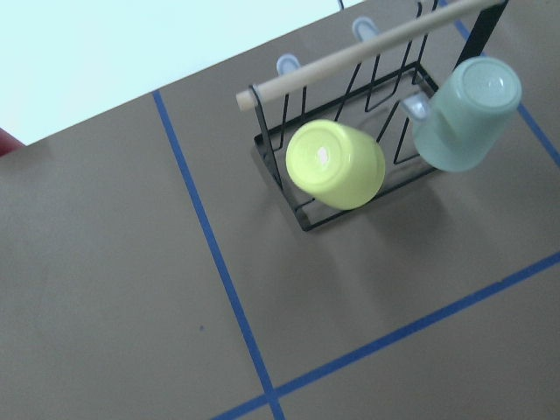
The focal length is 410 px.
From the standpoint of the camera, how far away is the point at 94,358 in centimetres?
44.8

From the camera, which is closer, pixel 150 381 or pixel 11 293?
pixel 150 381

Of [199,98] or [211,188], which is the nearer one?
[211,188]

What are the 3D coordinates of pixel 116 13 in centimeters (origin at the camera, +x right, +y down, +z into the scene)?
(-29.7, -36.1, 73.7)

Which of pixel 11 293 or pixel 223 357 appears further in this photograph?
pixel 11 293

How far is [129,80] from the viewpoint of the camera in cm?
68.1

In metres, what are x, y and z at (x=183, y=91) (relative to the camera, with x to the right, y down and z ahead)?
(-0.133, -0.166, 0.558)

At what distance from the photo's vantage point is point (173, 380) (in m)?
0.434

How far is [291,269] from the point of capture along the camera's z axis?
1.518 ft

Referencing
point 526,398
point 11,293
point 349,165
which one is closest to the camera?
point 349,165

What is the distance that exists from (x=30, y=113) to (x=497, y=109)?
693mm

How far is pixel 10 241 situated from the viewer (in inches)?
19.77

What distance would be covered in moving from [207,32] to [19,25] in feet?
1.204

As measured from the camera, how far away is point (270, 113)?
53.7 cm

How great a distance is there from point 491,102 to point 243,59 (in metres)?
0.354

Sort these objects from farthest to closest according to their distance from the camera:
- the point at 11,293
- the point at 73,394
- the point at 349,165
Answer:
the point at 11,293 → the point at 73,394 → the point at 349,165

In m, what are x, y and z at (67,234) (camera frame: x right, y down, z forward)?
(-0.261, 0.027, 0.499)

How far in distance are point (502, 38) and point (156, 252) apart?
21.11 inches

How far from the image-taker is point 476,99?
1.054 ft

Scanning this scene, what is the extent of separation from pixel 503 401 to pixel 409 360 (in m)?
0.096

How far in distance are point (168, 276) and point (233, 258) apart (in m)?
0.078

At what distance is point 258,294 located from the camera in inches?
17.97

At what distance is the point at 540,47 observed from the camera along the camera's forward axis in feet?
1.773
